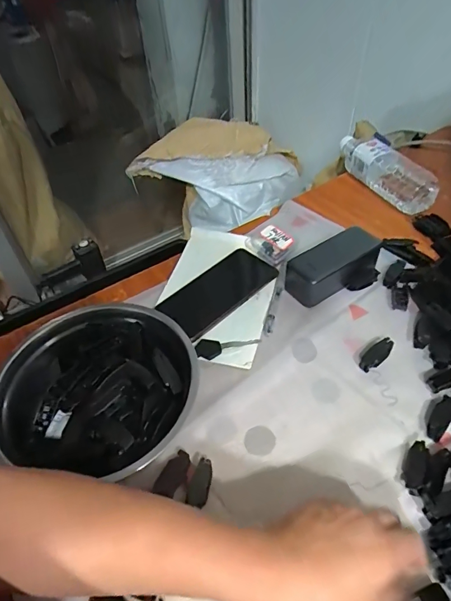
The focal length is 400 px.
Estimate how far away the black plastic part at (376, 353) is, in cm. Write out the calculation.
Opposite edges: (359, 367), (393, 341)
Real size ≈ 5.0 cm
Size in the image = √((393 - 359)² + (367 - 341)²) = 43 px
Depth = focal length × real size / size in the image = 400 × 5.0 / 43 = 46.5 cm
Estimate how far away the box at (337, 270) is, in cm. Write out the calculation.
Opposite edges: (288, 292), (375, 237)
Real size ≈ 14.2 cm
Size in the image = √((375 - 288)² + (292 - 237)²) = 103 px
Depth = focal length × real size / size in the image = 400 × 14.2 / 103 = 55.1 cm
